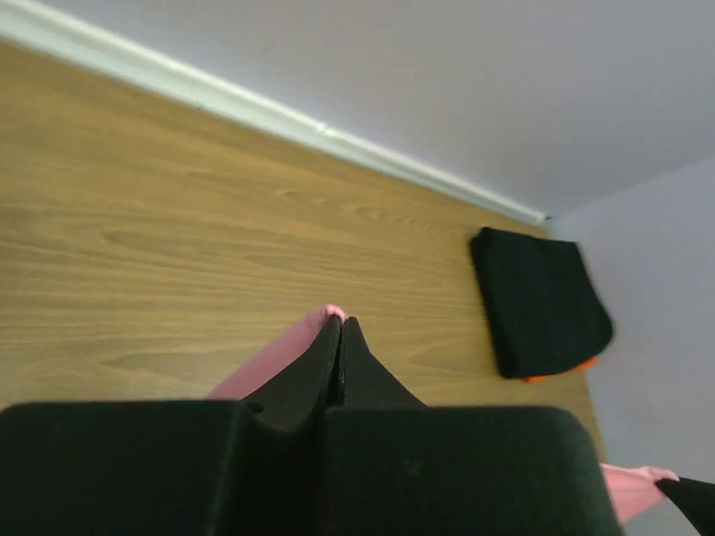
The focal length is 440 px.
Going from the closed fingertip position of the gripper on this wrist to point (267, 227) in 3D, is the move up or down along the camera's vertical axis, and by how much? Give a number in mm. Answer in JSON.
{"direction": "up", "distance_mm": 61}

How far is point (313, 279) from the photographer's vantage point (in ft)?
1.430

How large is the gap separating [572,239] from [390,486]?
924 mm

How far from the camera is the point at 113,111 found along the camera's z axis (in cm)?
35.2

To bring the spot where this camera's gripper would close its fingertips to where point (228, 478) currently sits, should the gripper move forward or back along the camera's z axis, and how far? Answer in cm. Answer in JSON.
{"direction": "back", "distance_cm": 11.3}

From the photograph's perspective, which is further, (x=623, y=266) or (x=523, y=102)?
(x=623, y=266)

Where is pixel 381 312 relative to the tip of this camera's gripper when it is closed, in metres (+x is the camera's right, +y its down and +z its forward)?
(0.028, 0.026, 0.335)

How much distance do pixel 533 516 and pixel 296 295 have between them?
39.6 cm

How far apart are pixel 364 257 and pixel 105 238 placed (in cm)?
25.9

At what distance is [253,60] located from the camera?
42.3 centimetres

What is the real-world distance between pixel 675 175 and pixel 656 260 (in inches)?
5.78

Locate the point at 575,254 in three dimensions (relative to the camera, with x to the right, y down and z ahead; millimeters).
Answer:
(385, -36, 779)

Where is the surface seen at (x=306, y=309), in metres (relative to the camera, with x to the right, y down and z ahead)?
(-0.052, 0.034, 0.420)

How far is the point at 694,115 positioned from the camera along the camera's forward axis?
58.4 cm

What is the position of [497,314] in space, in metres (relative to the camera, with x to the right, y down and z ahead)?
(0.187, 0.055, 0.597)

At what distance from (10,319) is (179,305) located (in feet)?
0.343

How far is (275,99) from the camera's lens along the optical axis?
47.8cm

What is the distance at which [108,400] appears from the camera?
0.292 m

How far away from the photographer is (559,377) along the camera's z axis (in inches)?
27.65

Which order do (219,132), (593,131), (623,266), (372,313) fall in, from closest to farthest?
(219,132) → (372,313) → (593,131) → (623,266)

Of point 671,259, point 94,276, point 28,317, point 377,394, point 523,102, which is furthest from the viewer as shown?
point 671,259

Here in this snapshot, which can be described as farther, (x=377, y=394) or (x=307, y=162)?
(x=307, y=162)

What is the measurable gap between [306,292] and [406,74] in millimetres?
254

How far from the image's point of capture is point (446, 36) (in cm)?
41.9

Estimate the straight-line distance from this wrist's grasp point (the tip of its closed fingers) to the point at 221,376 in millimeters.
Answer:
232

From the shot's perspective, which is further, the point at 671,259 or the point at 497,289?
the point at 671,259

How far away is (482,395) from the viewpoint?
55.7 centimetres
